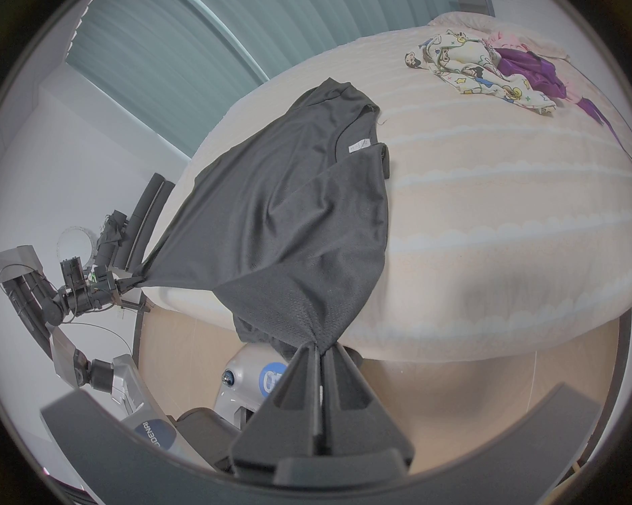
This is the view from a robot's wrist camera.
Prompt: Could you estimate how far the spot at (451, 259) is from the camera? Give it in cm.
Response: About 12.3 cm.

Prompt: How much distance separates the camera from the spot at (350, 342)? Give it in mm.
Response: Somewhere near 154 mm.

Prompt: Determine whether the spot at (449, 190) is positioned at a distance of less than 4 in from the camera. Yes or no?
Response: No.

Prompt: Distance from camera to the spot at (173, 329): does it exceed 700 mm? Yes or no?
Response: Yes.

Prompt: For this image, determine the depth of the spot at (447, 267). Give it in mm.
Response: 124 mm, roughly.

